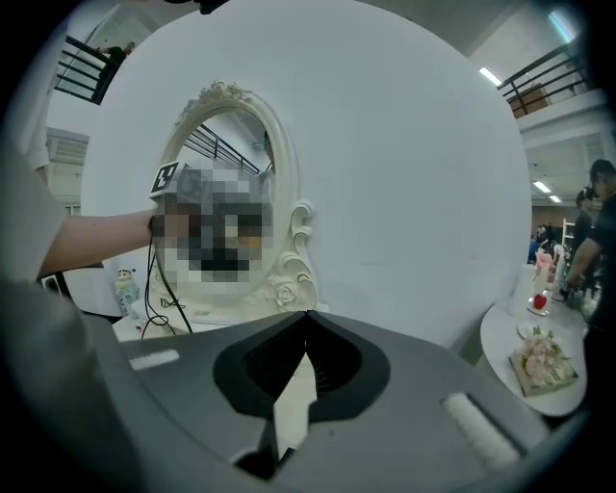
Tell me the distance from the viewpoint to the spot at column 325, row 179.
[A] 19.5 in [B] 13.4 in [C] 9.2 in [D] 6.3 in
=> [B]
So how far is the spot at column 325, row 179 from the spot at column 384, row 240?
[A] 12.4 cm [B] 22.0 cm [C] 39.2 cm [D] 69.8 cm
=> [B]
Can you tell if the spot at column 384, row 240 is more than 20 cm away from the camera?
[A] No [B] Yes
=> [B]
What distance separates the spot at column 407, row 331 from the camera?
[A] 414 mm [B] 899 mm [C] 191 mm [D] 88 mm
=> [A]
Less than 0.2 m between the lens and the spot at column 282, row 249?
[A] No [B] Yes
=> [A]
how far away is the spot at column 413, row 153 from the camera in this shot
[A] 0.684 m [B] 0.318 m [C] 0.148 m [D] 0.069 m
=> [B]
